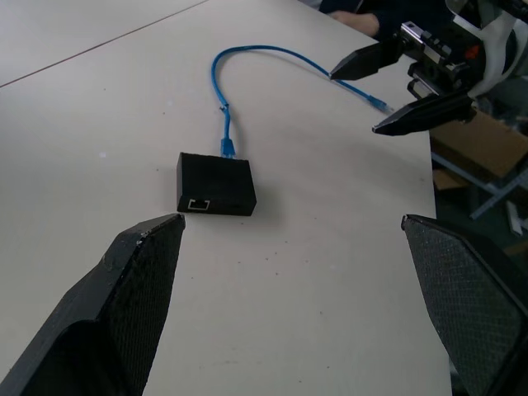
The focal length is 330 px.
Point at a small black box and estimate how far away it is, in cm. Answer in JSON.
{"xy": [215, 185], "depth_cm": 23.7}
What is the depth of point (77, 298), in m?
0.061
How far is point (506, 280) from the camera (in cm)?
6.2
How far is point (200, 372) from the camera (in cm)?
16.4
